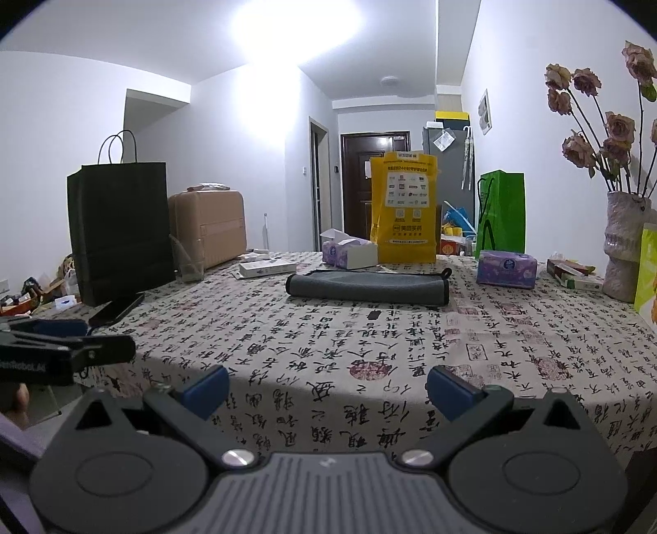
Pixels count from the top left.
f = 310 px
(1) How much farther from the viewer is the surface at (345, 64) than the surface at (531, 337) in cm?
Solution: The surface at (345, 64) sits 259.6 cm further back.
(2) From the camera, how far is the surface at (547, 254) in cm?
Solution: About 113.7 cm.
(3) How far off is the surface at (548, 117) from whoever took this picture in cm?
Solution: Somewhere near 90.1 cm.
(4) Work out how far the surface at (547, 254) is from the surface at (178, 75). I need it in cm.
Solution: ~401.3 cm
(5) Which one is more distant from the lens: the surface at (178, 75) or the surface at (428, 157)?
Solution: My answer is the surface at (178, 75).
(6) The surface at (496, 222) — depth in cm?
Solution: Depth: 68.9 cm.
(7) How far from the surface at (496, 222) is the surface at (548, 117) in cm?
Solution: Roughly 82.0 cm.
